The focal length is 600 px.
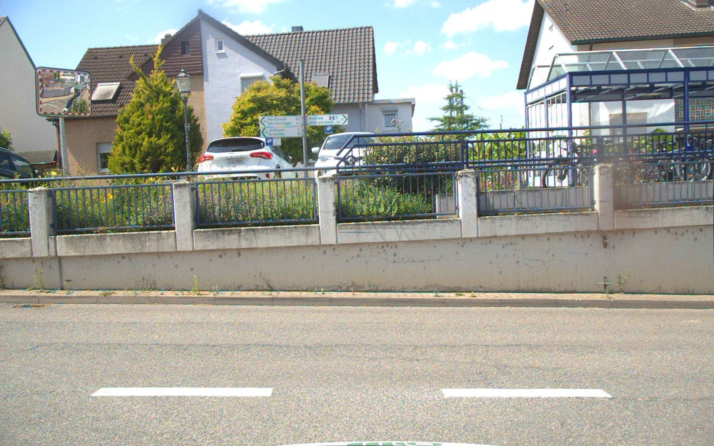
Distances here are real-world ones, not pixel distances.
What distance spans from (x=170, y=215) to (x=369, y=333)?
15.9ft

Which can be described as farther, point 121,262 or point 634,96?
point 634,96

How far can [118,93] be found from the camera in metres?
32.4

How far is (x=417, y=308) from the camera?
400 inches

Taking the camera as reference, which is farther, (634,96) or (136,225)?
(634,96)

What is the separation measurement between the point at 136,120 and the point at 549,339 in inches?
885

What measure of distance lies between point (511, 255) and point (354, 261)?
290cm

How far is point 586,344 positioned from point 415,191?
516cm

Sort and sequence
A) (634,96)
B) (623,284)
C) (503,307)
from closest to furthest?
(503,307)
(623,284)
(634,96)

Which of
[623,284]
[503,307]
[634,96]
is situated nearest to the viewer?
[503,307]

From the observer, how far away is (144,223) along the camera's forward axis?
35.5ft

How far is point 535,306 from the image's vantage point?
413 inches

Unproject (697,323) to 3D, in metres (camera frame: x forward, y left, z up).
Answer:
(9.20, -5.12, -1.52)

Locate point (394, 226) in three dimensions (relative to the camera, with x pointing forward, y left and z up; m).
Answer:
(10.82, -0.56, -0.12)

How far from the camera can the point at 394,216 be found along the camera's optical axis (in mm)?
10924

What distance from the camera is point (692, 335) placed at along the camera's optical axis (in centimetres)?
812

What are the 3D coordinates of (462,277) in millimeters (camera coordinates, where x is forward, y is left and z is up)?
(11011, -1827, -1019)

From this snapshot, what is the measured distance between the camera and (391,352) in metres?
6.92

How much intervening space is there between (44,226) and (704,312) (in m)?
11.5

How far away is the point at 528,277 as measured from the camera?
11081 millimetres

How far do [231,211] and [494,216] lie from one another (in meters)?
4.79

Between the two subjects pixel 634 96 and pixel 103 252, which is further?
pixel 634 96

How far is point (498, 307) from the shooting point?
407 inches
